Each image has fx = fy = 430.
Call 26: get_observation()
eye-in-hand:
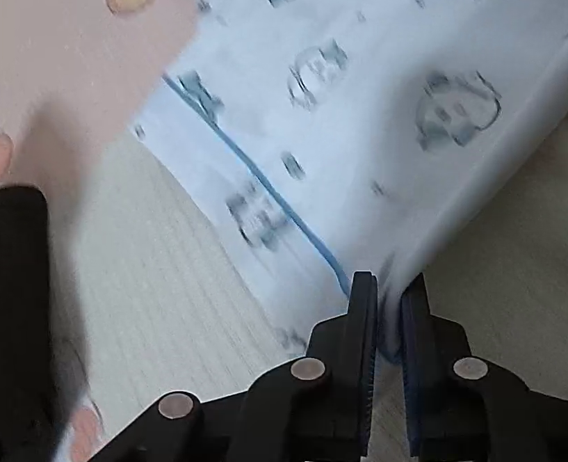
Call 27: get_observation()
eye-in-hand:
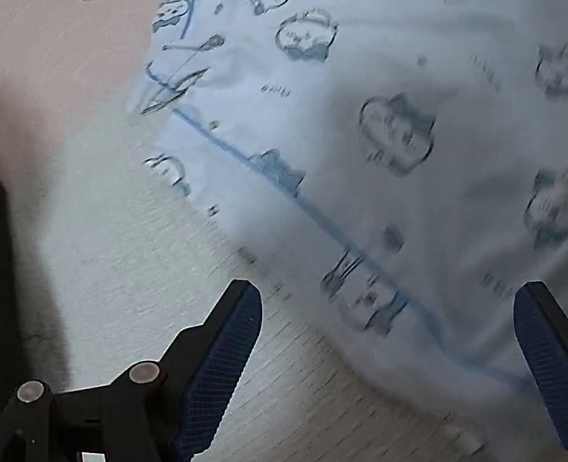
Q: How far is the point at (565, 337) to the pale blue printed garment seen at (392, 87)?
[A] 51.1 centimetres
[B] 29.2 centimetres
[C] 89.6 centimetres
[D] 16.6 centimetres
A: D
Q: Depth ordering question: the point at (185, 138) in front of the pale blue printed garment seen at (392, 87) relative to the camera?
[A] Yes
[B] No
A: B
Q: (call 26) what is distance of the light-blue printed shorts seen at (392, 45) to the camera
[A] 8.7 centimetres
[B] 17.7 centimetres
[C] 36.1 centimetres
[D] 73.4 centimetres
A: B
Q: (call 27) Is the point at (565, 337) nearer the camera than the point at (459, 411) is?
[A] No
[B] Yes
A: B
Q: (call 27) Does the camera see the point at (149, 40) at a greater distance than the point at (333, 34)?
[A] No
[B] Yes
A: B
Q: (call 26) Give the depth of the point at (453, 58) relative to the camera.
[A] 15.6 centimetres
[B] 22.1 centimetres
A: A
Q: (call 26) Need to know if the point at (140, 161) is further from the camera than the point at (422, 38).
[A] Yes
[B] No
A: A
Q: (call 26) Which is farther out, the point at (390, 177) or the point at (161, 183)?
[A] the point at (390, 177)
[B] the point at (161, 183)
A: B
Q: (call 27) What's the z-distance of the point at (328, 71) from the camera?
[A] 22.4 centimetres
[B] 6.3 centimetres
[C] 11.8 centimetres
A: A
